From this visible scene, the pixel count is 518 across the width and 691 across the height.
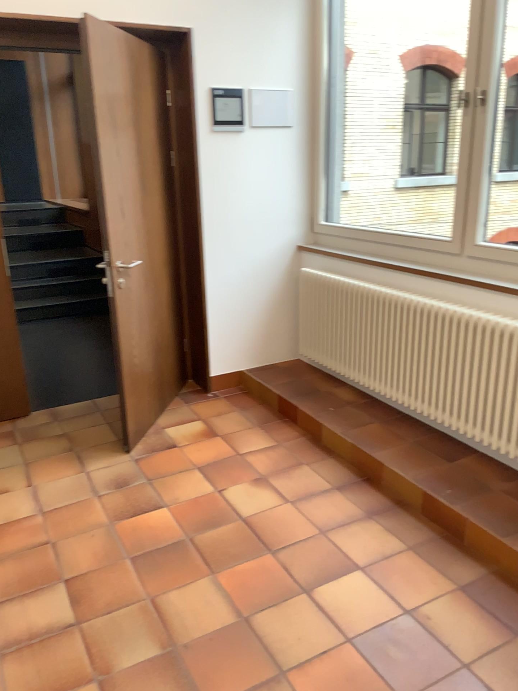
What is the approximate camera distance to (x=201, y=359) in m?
3.81

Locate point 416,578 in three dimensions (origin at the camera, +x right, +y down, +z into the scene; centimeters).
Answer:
(58, 86, 213)

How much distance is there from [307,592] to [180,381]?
6.87ft

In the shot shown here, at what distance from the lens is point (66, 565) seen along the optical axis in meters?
2.23

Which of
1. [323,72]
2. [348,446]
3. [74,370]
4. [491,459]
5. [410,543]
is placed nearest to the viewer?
[410,543]

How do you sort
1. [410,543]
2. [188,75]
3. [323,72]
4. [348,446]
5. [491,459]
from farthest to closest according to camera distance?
[323,72], [188,75], [348,446], [491,459], [410,543]

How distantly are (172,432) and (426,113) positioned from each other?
3026 mm

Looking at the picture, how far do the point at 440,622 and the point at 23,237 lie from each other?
3.02m

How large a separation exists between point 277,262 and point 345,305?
73 centimetres

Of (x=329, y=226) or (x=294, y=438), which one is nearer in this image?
(x=294, y=438)

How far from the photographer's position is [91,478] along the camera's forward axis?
112 inches

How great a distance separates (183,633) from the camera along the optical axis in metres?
1.91

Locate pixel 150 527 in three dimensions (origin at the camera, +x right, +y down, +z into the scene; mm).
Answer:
(-462, 776, 2454)

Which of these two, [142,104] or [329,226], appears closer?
[142,104]

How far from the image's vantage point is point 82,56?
2.82 metres

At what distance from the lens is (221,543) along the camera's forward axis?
7.70 feet

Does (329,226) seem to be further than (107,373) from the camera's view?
No

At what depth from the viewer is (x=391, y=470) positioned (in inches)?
105

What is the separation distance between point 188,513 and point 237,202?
198cm

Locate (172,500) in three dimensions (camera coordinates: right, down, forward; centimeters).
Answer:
(-40, 71, 265)

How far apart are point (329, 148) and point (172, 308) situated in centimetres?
150

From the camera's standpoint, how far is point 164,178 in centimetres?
366

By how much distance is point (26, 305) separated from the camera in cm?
366
